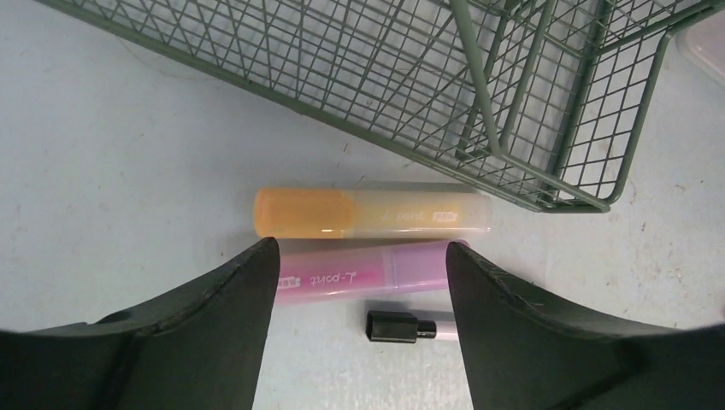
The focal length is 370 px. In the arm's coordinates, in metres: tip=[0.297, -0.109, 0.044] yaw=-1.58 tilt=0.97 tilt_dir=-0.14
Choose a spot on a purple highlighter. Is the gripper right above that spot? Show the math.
Purple highlighter: at (363, 272)
Spot straight below the gripper: (351, 248)
Offset right in the picture ≈ 0.005 m
Offset up in the picture ≈ -0.011 m
Picture right, in the arm's axes = (cos(yaw), sin(yaw)) = (cos(-1.58), sin(-1.58)) = (-0.009, -1.000)
Picture up, in the arm's axes = (-sin(yaw), cos(yaw)) = (1.000, -0.009)
Move = offset right × picture right + offset up × picture up = 0.005 × (-0.009, -1.000) + (-0.011) × (1.000, -0.009) = (-0.011, -0.005) m
New position = tip + move = (0.297, -0.109) + (-0.011, -0.005) = (0.286, -0.114) m
Length of the move = √((-0.011)² + (-0.005)²) = 0.012 m
Lined up (within 0.02 m)? 0.012 < 0.02, so yes
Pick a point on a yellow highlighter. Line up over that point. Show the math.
Yellow highlighter: at (297, 213)
Spot straight below the gripper: (351, 248)
Offset right in the picture ≈ -0.024 m
Offset up in the picture ≈ 0.016 m
Picture right, in the arm's axes = (cos(yaw), sin(yaw)) = (cos(-1.58), sin(-1.58)) = (-0.009, -1.000)
Picture up, in the arm's axes = (-sin(yaw), cos(yaw)) = (1.000, -0.009)
Move = offset right × picture right + offset up × picture up = -0.024 × (-0.009, -1.000) + 0.016 × (1.000, -0.009) = (0.016, 0.024) m
New position = tip + move = (0.297, -0.109) + (0.016, 0.024) = (0.313, -0.085) m
Length of the move = √(0.016² + 0.024²) = 0.029 m
Lined up before the move (within 0.02 m)? 0.029 ≥ 0.02, so no
